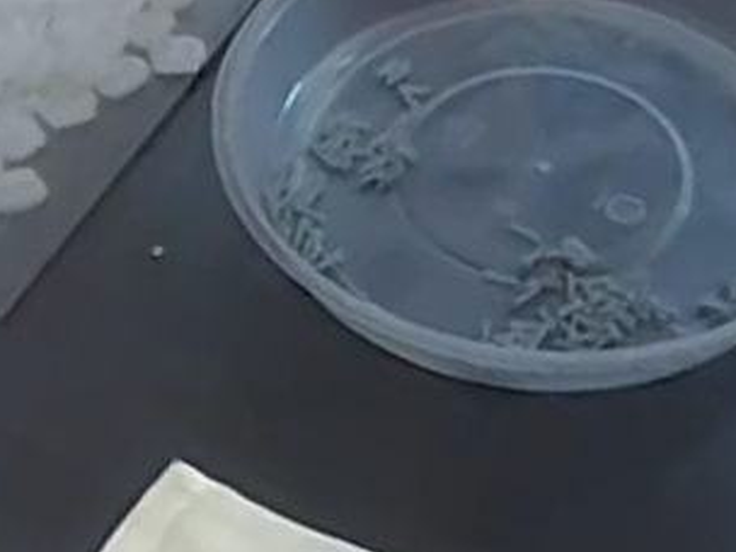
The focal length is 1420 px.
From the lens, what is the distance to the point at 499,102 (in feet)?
1.82

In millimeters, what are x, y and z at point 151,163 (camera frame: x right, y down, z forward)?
(-85, -44, 558)

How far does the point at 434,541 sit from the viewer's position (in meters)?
0.64

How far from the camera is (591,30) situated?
0.59m

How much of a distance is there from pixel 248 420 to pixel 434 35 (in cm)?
18.2

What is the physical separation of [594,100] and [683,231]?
7.3 centimetres

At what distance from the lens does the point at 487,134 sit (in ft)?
1.79

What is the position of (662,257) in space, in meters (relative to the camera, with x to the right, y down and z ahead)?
(0.105, -0.006, 0.505)

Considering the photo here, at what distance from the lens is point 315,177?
53.5 cm

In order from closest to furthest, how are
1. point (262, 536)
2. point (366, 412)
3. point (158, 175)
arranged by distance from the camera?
point (262, 536) < point (158, 175) < point (366, 412)

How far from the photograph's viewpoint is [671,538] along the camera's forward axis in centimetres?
63.7

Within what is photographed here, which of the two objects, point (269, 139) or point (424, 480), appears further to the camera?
point (424, 480)

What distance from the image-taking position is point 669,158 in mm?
536

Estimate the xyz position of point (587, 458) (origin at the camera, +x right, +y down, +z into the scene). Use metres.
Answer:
(0.098, 0.082, 0.632)

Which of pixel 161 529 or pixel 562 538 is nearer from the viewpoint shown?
pixel 161 529

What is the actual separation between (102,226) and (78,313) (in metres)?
0.03

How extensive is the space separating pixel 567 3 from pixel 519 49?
0.03 meters

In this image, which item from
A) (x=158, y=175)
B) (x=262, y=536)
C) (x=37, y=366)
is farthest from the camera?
(x=158, y=175)

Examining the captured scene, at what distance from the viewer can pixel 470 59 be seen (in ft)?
1.90

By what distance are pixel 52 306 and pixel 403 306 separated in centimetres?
12.8

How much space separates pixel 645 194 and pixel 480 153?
0.06 metres

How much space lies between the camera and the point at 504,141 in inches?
21.42
